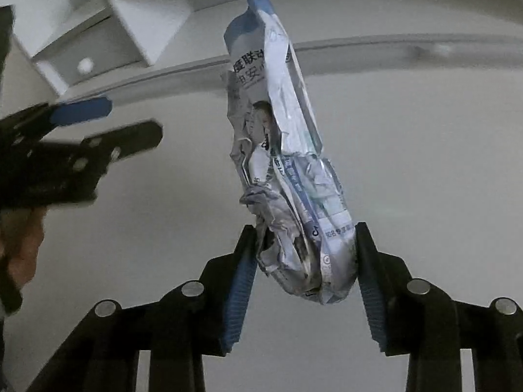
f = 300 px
What gripper opening do I need for the blue-and-white plastic wrapper?
Answer: around 1.3 inches
Give the depth of the blue-and-white plastic wrapper relative to the camera.
Answer: around 4.0 inches
